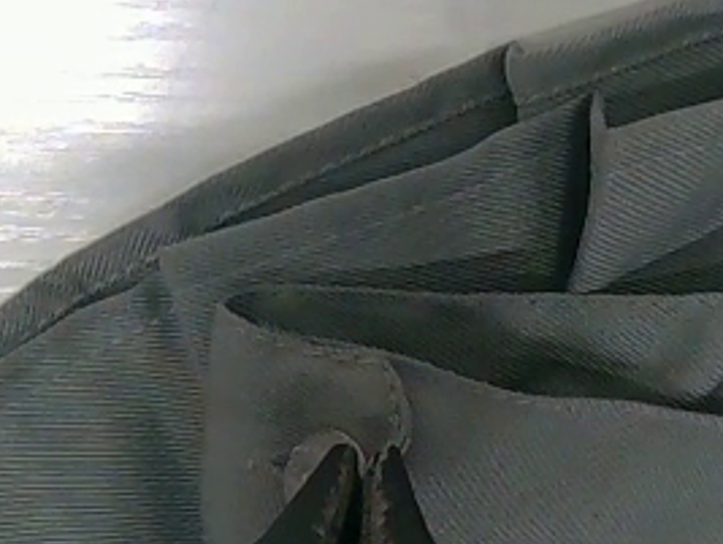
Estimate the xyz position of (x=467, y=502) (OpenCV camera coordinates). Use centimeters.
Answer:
(1.8, 3.9, 17.8)

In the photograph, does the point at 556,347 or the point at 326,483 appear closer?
the point at 326,483

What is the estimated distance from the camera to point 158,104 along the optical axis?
17.7 centimetres

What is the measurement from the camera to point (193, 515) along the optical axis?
0.191 meters

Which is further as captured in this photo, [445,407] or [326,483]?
[445,407]

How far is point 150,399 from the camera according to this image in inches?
7.24

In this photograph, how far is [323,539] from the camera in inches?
4.19

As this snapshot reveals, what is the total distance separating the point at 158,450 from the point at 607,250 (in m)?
0.085

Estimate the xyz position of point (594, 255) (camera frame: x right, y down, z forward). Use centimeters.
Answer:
(3.9, -0.3, 17.7)

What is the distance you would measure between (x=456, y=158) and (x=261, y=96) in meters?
0.034

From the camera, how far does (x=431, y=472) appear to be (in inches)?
6.94

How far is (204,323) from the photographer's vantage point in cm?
18.0

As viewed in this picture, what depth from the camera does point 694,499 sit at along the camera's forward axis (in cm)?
18.0

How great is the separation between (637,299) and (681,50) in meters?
0.041

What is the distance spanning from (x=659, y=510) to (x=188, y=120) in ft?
0.339

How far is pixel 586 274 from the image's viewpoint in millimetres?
180

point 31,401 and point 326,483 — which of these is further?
point 31,401

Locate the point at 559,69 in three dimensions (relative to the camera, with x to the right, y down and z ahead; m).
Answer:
(0.032, -0.033, 0.174)

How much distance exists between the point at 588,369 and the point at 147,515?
8.2 cm

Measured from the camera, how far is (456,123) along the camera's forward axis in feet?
0.585

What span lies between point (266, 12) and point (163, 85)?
2.0 cm
